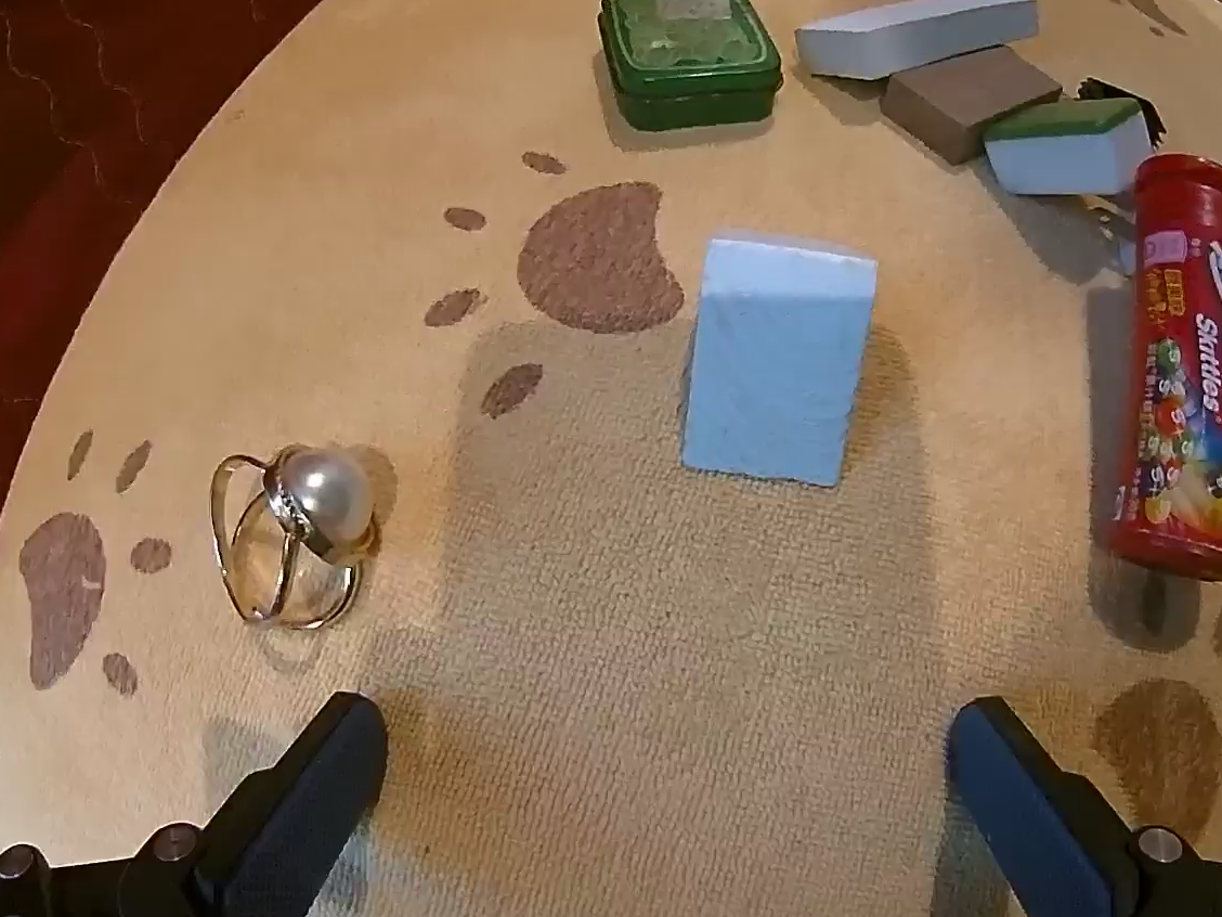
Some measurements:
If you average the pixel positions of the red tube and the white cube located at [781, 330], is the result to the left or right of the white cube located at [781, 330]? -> Right.
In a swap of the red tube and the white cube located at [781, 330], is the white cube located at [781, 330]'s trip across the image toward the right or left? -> Right.
